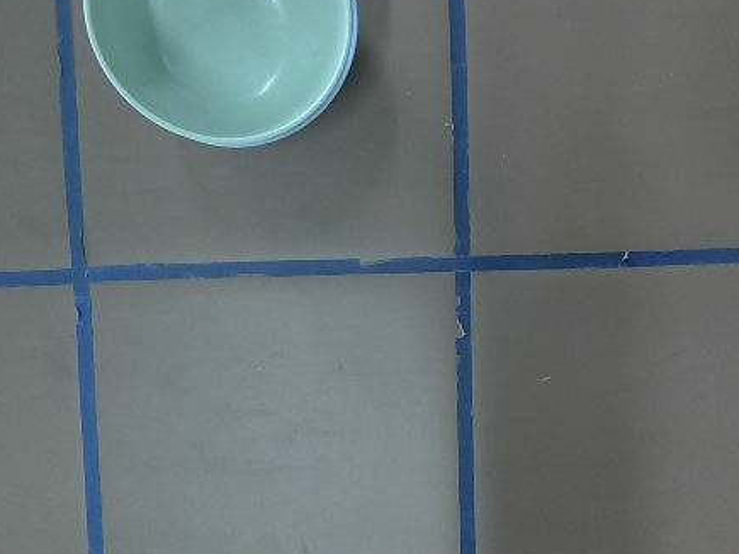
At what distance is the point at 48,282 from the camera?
515 millimetres

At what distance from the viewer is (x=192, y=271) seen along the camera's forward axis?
1.661ft

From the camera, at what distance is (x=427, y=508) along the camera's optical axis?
49.9cm

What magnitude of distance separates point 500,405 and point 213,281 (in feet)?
0.647

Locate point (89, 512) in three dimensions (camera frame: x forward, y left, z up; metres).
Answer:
(0.517, 0.180, -0.152)

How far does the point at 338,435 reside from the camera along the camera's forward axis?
0.502 m

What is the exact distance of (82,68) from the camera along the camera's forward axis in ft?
1.666

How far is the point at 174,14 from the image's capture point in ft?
1.566

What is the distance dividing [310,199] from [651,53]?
0.745 feet

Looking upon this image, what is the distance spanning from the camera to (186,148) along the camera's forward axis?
1.652 feet

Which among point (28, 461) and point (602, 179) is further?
point (28, 461)

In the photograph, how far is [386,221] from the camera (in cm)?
49.3

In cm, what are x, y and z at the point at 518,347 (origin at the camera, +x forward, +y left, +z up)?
(48.8, -9.4, -4.4)

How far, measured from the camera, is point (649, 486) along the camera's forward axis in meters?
0.484

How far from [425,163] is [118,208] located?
0.194 m

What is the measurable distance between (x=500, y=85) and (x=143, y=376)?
28.8cm

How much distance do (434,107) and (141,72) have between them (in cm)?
16.9

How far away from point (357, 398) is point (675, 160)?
24.7cm

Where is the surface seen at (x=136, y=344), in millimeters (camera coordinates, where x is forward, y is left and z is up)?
(511, 147, -43)

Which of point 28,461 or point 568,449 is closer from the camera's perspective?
point 568,449

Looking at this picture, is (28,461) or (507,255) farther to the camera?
(28,461)
